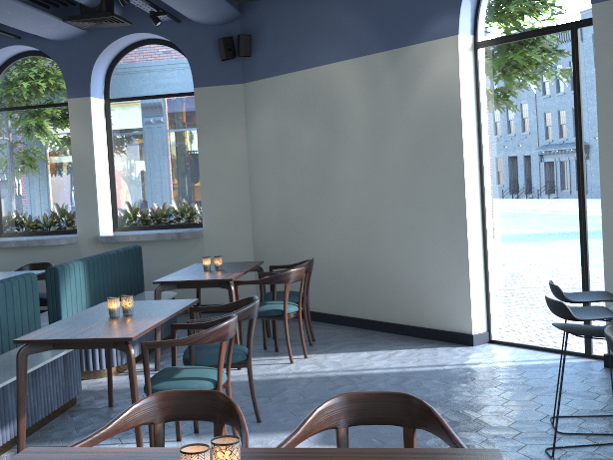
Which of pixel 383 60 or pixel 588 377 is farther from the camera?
pixel 383 60

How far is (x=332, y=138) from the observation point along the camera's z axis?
908 centimetres

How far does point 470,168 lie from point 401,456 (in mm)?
5508

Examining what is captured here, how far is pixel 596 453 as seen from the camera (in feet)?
15.9

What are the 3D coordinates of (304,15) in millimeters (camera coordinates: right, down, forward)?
(-29, -2249, 9286)

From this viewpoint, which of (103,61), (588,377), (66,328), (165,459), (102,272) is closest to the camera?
(165,459)

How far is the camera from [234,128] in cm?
1033

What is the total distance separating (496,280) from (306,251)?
242 cm

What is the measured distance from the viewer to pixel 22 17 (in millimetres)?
9012

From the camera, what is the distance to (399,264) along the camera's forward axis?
8465 millimetres

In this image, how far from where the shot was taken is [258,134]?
1013 centimetres

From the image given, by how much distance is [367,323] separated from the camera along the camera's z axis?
29.1ft

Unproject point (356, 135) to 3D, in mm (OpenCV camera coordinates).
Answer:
(492, -935, 8789)

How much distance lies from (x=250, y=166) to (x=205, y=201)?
686 mm

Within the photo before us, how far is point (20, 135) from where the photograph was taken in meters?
11.2

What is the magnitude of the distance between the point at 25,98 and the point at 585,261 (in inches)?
288

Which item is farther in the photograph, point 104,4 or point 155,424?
point 104,4

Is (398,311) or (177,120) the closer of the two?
(398,311)

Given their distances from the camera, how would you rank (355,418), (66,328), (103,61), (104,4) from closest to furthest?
(355,418) < (66,328) < (104,4) < (103,61)

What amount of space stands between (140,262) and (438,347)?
3.23m

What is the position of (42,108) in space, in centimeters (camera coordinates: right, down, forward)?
(-339, -156, 1112)

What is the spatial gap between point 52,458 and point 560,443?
327 centimetres

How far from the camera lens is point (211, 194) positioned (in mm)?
10422
